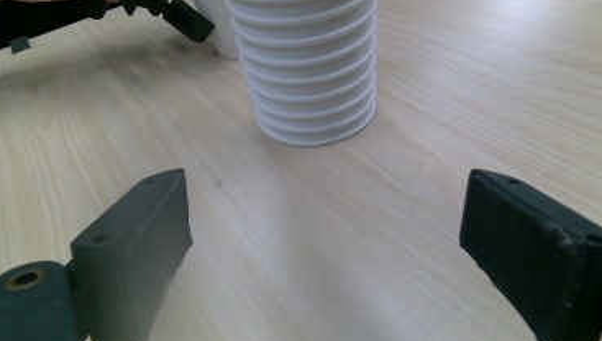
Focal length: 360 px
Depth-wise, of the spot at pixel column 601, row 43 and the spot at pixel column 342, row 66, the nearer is the spot at pixel column 342, row 66.
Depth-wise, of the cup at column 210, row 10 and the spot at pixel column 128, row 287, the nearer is the spot at pixel column 128, row 287.
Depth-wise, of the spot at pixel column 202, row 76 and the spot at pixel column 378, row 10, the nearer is the spot at pixel column 202, row 76.
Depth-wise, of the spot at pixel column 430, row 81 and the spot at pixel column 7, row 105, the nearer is the spot at pixel column 430, row 81.
